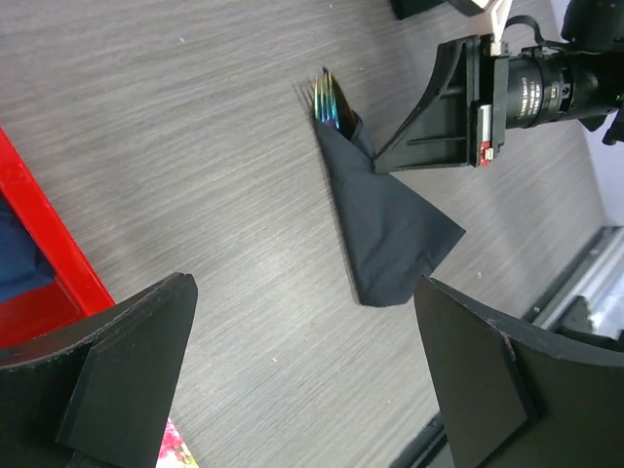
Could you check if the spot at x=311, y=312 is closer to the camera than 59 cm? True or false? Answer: True
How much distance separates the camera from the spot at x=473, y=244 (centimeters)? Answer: 46.7
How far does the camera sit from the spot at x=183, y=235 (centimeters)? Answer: 28.8
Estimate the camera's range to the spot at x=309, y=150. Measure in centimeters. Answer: 34.8
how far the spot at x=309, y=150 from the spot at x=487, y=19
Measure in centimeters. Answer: 17.3
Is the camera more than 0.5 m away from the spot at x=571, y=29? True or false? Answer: False
